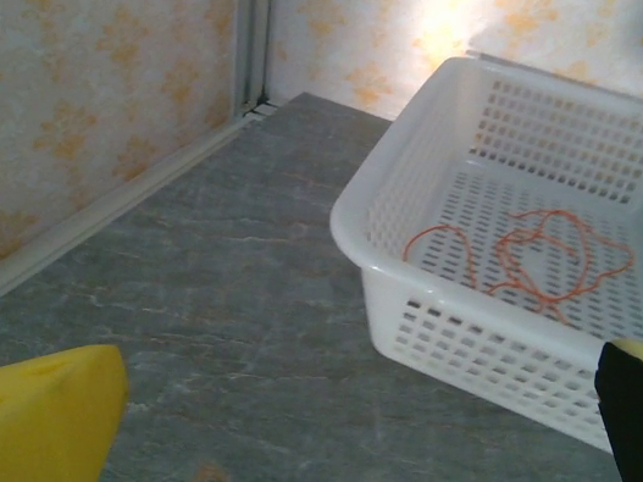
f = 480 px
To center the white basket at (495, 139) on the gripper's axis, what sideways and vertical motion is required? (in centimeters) right 14.1 cm, down 9.8 cm
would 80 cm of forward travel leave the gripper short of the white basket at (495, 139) no
